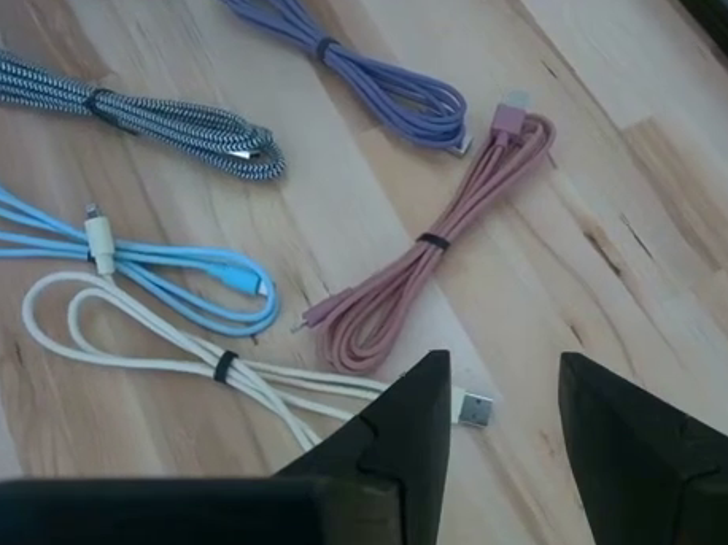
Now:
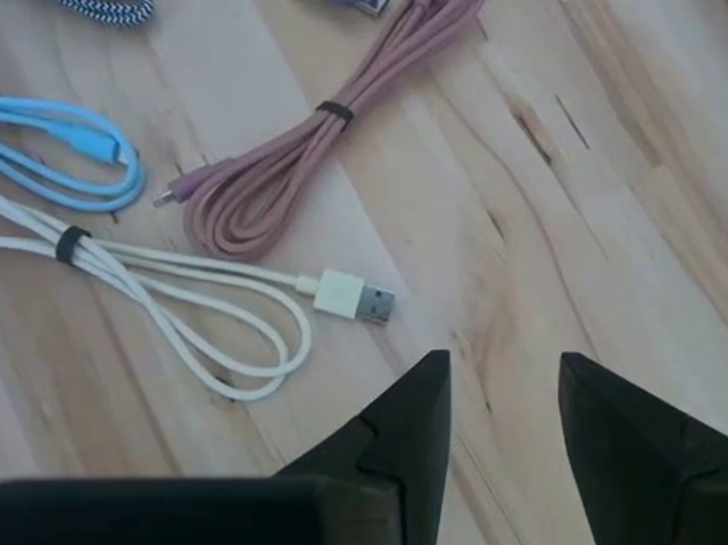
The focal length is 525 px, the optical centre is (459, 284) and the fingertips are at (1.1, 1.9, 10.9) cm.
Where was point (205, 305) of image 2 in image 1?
[331, 415]
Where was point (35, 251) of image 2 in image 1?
[197, 372]
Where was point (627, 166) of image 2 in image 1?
[689, 272]
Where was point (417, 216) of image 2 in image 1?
[506, 329]
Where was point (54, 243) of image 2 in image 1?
[213, 366]
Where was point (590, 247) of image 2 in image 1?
[661, 349]
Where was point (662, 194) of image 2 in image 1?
[723, 297]
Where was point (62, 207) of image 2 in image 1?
[216, 333]
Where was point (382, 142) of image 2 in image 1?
[472, 265]
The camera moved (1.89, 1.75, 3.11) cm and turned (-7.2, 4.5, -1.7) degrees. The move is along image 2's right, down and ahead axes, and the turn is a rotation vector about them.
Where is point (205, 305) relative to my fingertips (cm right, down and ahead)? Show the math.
Match in image 1: (331, 415)
Lens distortion: small
Corrected for the turn = (331, 415) rotated by (7.2, -4.5, 1.7) degrees = (287, 344)
Parallax in x = 287 - 205 = 82 px
Pixels from centre = 287 - 459 = -172 px
Depth = (focal length * move right - pixels from centre * move ahead) / parallax = (525 * 1.89 - (-172) * 3.11) / 82 = (992.25 - (-534.92)) / 82 = 1527.17 / 82 = 18.6 cm
Right of the camera = (x - centre x) * depth / focal length = (205 - 459) * 18.6 / 525 = -9.0 cm
Down from the camera = (y - centre y) * depth / focal length = (305 - 284) * 18.6 / 525 = 0.7 cm
From the fingertips = (right, down, depth) - fingertips = (-9.0, 0.7, 18.6) - (1.1, 1.9, 10.9) = (-10.1, -1.2, 7.7) cm
Between the fingers? no
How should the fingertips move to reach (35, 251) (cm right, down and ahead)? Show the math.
Match in image 1: (197, 372)
Lens distortion: small
Corrected for the turn = (197, 372) rotated by (7.2, -4.5, 1.7) degrees = (145, 299)
Parallax in x = 145 - 35 = 110 px
Pixels from centre = 145 - 459 = -314 px
Depth = (focal length * move right - pixels from centre * move ahead) / parallax = (525 * 1.89 - (-314) * 3.11) / 110 = (992.25 - (-976.54)) / 110 = 1968.79 / 110 = 17.9 cm
Right of the camera = (x - centre x) * depth / focal length = (35 - 459) * 17.9 / 525 = -14.5 cm
Down from the camera = (y - centre y) * depth / focal length = (251 - 284) * 17.9 / 525 = -1.1 cm
From the fingertips = (right, down, depth) - fingertips = (-14.5, -1.1, 17.9) - (1.1, 1.9, 10.9) = (-15.6, -3.0, 7.0) cm
Between the fingers? no
